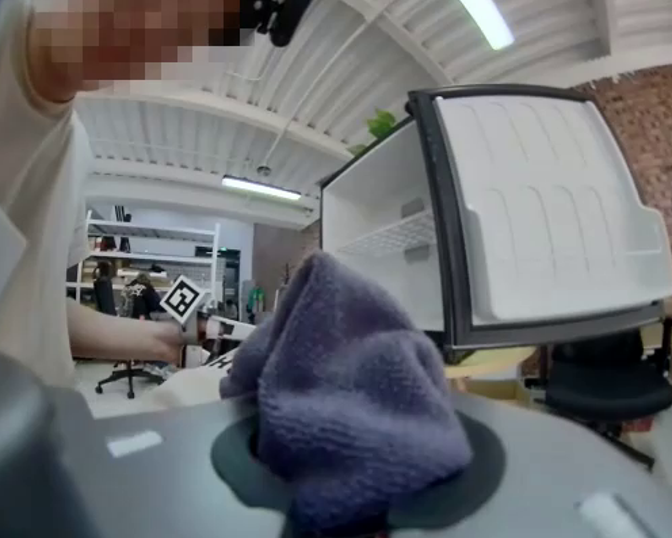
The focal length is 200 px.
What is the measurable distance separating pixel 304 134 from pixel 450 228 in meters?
2.621

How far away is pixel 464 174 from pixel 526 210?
0.104 meters

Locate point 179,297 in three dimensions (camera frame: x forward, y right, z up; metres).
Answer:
(0.310, -0.271, -0.045)

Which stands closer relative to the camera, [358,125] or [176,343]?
[176,343]

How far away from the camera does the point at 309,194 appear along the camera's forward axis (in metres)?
3.798

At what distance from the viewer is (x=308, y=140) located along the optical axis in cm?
231.5

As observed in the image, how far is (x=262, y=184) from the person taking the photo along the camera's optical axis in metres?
2.830

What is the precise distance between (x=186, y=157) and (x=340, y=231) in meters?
3.363

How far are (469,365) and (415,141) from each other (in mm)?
471

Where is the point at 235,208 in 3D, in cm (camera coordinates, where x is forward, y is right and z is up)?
(354.9, -185.9, 112.3)

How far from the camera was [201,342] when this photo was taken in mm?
311

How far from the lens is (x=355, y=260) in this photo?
66.5 centimetres

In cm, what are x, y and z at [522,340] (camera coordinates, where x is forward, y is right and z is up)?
(19.3, 24.1, -9.2)

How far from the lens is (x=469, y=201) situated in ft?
0.791

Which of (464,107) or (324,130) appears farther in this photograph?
(324,130)

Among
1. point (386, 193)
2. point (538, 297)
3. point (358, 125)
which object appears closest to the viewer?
point (538, 297)

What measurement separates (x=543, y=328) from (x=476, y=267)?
13.0 centimetres

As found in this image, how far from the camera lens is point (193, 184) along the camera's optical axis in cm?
301.2

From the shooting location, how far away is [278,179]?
3.302 metres

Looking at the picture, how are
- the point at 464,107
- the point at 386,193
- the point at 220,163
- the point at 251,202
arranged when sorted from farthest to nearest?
1. the point at 251,202
2. the point at 220,163
3. the point at 386,193
4. the point at 464,107

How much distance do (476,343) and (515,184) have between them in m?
0.234

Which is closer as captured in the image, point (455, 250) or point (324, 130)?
point (455, 250)

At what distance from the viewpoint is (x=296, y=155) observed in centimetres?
272.6
